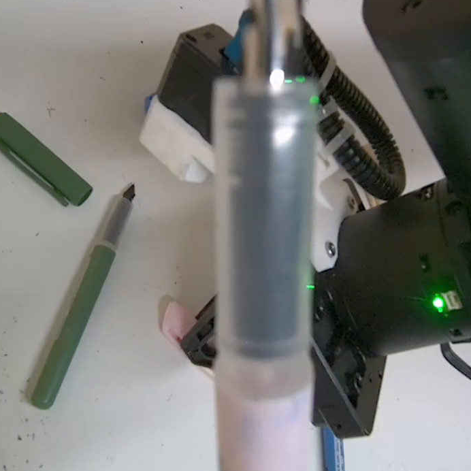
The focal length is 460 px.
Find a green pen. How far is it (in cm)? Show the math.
Pixel: (107, 244)
Endpoints: (38, 407), (132, 184)
Size in the image = sqrt((132 - 38)^2 + (407 - 184)^2) = 242 px
True size ≈ 12.1 cm
Distance from the camera = focal length * true size / size in the image = 460 * 12.1 / 242 = 23.0 cm
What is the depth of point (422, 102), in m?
0.108
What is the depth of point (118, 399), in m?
0.230
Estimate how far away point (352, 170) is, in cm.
17.2
